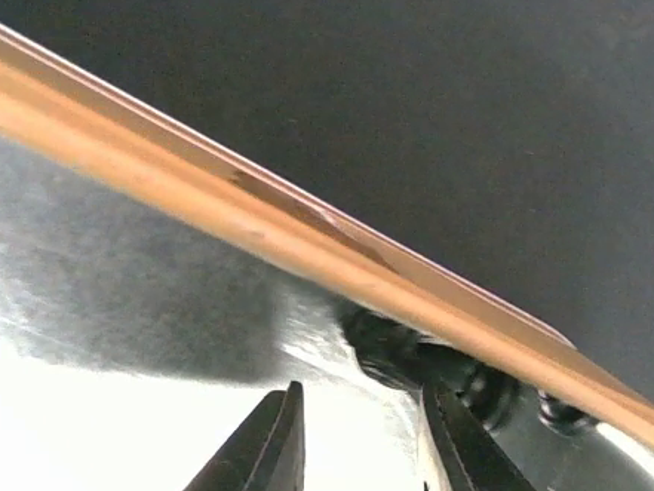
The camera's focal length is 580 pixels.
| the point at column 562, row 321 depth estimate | 13cm |
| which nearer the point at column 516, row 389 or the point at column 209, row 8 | The point at column 209, row 8 |
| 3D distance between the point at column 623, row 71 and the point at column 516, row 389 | 7cm |
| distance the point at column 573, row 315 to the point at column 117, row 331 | 9cm |
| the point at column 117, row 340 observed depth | 10cm |
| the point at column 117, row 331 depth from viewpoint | 10cm |
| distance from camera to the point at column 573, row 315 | 13cm |
